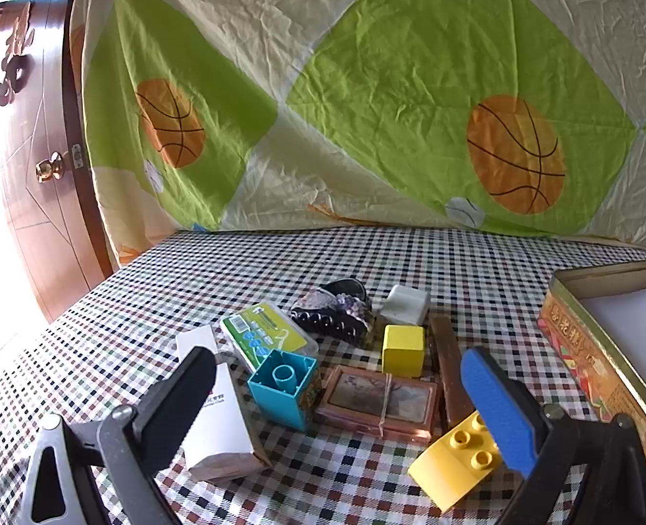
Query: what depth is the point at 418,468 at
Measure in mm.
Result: 113 mm
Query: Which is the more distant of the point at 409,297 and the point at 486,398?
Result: the point at 409,297
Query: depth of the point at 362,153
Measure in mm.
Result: 379 mm
